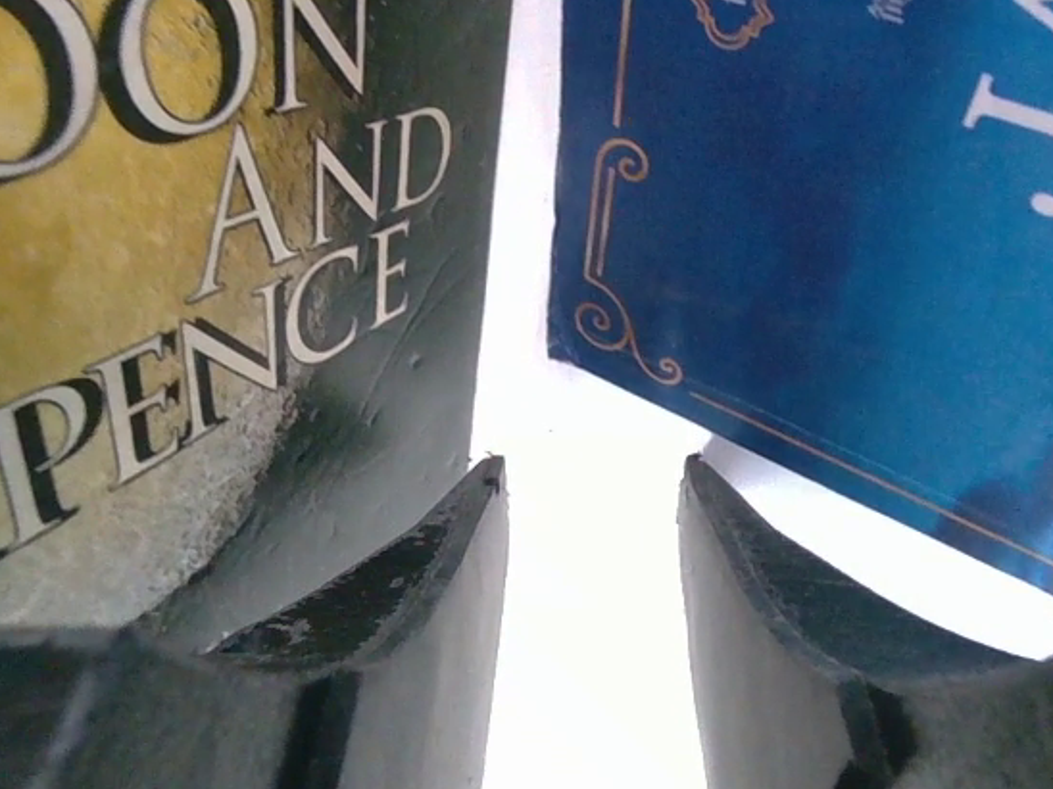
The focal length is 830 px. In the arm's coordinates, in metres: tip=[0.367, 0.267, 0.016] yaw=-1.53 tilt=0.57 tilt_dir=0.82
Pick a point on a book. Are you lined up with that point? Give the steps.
Book: at (984, 167)
Where the gripper would land: (613, 449)
Error right in the image ≈ 0.052 m
Error up in the image ≈ 0.067 m
Image right, in the arm's axes = (cos(yaw), sin(yaw)) = (cos(-1.53), sin(-1.53)) = (0.041, -0.999)
Image up, in the arm's axes = (-sin(yaw), cos(yaw)) = (0.999, 0.041)
Move = error right × image right + error up × image up = 0.052 × (0.041, -0.999) + 0.067 × (0.999, 0.041) = (0.069, -0.049) m
Goal = tip + move = (0.367, 0.267) + (0.069, -0.049) = (0.436, 0.218) m
Length of the move = √(0.069² + (-0.049)²) = 0.085 m
Lined up (within 0.02 m)? 0.085 ≥ 0.02, so no
